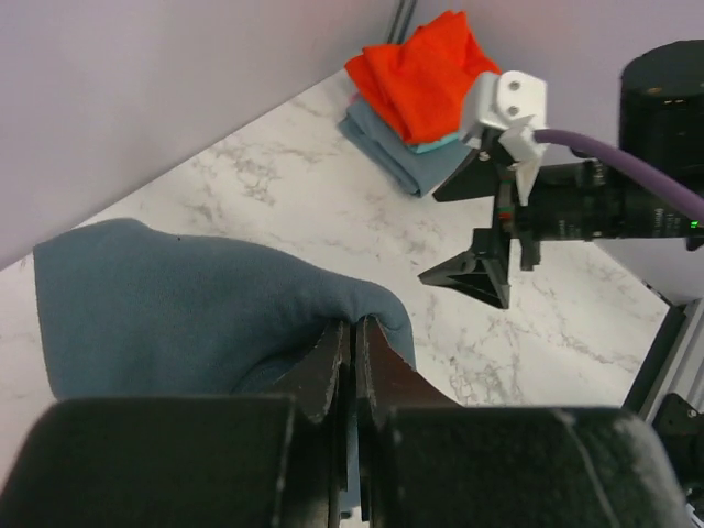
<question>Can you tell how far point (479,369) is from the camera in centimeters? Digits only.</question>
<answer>59.2</answer>
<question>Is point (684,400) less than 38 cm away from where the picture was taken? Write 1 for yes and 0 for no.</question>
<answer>0</answer>
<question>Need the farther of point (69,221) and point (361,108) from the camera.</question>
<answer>point (361,108)</answer>
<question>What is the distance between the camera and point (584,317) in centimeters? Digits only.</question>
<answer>67.1</answer>
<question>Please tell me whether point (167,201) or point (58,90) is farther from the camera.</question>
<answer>point (167,201)</answer>
